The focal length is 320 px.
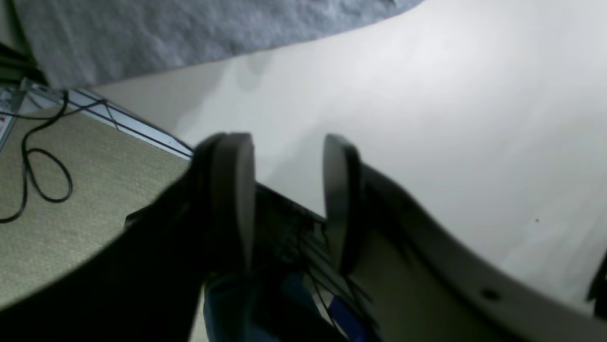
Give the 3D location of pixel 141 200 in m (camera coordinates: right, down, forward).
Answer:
(-0.505, 0.094, 0.982)

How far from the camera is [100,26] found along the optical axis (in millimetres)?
176

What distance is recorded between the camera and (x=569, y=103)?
0.39 m

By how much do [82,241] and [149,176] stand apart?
0.27 m

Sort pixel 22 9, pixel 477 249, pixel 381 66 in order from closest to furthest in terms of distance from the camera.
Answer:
1. pixel 22 9
2. pixel 381 66
3. pixel 477 249

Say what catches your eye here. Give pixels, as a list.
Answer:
- loose black cable (42, 175)

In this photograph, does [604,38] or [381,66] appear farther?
[604,38]

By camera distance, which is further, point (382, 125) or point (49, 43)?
point (382, 125)

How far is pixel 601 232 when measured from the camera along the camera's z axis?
1.654 ft

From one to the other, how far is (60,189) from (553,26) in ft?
3.62

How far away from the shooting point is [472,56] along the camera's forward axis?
0.30 m

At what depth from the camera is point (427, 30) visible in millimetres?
273

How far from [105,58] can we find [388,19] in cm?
19.9

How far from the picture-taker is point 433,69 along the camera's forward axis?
284mm

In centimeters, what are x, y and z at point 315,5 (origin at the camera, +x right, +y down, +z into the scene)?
(0.8, -11.2, 22.5)

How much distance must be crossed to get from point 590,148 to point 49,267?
1.26 meters

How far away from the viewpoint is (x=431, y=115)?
0.968 feet

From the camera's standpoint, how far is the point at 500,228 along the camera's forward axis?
380 mm
